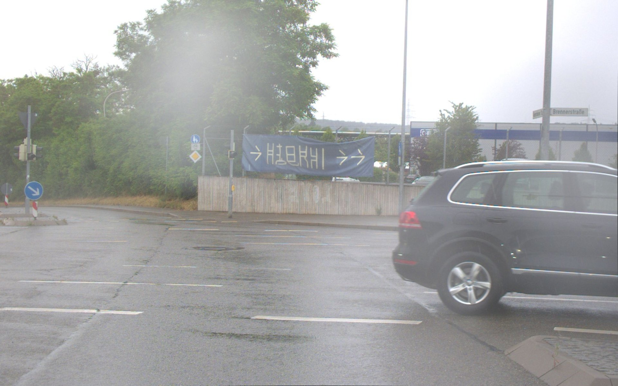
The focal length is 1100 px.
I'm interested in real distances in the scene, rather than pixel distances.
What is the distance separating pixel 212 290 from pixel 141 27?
1785 inches

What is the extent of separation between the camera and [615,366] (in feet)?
26.8

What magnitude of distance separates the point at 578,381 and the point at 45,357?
437 centimetres

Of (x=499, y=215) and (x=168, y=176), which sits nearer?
(x=499, y=215)

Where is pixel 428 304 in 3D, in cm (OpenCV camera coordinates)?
(135, 127, 1224)

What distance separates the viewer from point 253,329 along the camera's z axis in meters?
11.1

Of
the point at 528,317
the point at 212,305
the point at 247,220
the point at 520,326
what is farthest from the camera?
the point at 247,220

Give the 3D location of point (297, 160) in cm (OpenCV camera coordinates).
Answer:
(-37, -115, 4359)

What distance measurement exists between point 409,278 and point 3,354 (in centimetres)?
477

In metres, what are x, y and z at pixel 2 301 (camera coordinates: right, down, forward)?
(-3.65, 1.34, 13.21)

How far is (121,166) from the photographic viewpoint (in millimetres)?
70783

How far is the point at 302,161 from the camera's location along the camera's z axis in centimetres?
4349

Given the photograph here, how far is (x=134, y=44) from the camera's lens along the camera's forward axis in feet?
191

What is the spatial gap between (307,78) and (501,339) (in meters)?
41.3

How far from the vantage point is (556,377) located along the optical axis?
8130mm

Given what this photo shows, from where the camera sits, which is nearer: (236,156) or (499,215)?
(499,215)

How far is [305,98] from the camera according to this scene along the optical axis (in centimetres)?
4971

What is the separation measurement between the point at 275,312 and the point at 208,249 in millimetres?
10772

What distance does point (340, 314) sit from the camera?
12.3 m

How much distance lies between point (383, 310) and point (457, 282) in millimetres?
917

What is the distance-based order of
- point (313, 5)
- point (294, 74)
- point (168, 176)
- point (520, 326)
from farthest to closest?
1. point (168, 176)
2. point (313, 5)
3. point (294, 74)
4. point (520, 326)

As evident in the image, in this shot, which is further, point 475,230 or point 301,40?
point 301,40

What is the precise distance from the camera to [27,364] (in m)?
8.85
